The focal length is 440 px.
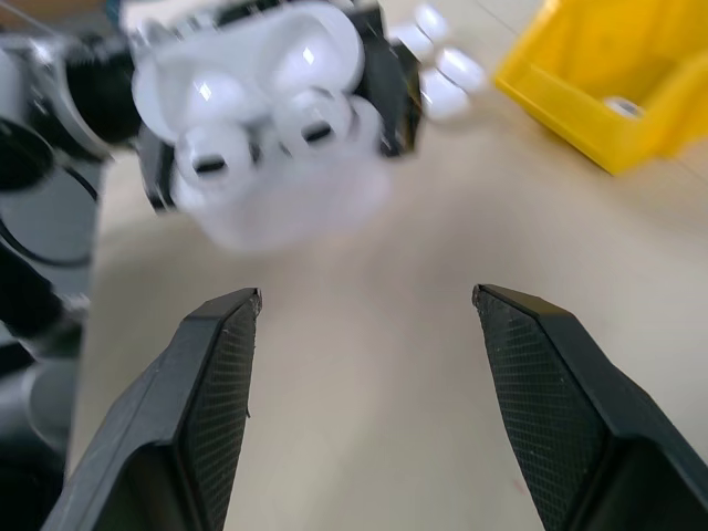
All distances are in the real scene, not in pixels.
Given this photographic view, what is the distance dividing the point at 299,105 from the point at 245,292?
0.164ft

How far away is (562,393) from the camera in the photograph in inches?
2.57

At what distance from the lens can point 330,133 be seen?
0.365 ft

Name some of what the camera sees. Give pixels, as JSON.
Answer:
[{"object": "case", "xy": [267, 121]}]

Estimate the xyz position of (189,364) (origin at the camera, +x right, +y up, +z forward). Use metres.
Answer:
(-0.024, -0.015, 0.066)

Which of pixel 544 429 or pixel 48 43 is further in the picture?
pixel 48 43

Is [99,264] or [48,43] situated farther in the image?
[99,264]

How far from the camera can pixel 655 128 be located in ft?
0.823

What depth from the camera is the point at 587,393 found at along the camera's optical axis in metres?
0.061

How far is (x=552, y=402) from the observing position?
68mm

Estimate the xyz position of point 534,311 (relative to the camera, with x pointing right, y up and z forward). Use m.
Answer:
(0.033, -0.008, 0.076)

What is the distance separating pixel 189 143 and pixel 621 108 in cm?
29.1

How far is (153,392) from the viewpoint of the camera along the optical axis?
6.2 cm

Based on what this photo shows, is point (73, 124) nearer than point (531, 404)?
No

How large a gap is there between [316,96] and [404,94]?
0.104ft

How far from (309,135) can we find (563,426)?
0.085m

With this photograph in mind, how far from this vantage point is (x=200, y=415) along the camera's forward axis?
63mm

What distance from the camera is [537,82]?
0.966 ft
